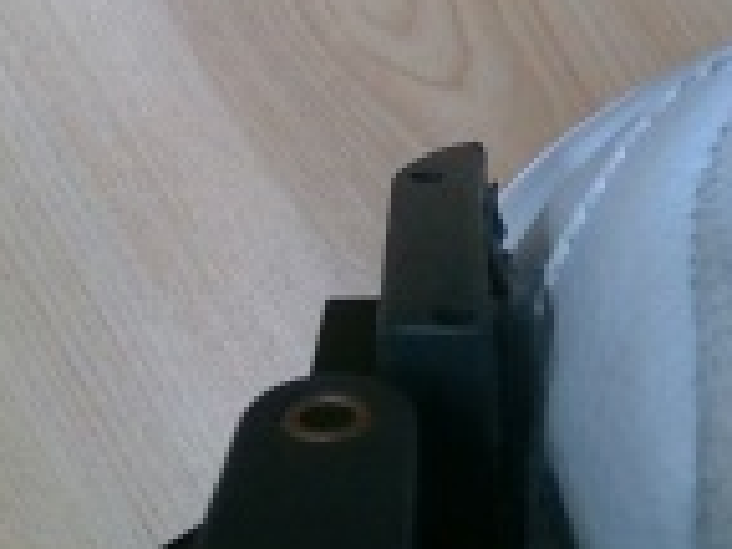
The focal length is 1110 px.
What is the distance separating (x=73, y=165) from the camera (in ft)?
0.672

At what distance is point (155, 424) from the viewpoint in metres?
0.200

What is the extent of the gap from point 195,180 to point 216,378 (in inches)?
1.38

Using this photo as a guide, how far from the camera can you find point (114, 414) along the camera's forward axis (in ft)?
0.661

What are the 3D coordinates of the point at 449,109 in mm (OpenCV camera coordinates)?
(15, -29, 188)

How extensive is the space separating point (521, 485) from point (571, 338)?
0.013 m

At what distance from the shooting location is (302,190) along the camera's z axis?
0.194 metres

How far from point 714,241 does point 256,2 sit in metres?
0.137

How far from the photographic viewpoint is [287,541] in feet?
0.209

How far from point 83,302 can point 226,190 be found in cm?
3.3

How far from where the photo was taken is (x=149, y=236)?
201mm

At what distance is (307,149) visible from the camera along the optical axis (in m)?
0.194

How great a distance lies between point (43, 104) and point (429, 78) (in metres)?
0.072

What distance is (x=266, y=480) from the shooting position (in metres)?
0.069

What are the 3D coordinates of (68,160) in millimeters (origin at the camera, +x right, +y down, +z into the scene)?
(-53, -21, 205)

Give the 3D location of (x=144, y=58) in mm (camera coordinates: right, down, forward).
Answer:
(-40, -40, 202)

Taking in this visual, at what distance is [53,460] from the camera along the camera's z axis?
20.4cm
